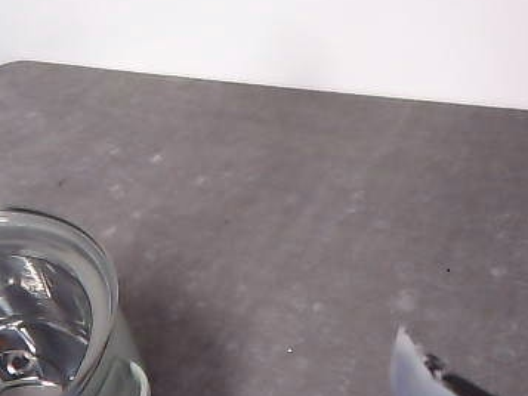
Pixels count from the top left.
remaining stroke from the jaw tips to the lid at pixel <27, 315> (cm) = 36.6
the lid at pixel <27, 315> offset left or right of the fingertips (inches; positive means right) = -5.1
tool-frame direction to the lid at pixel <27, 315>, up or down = down
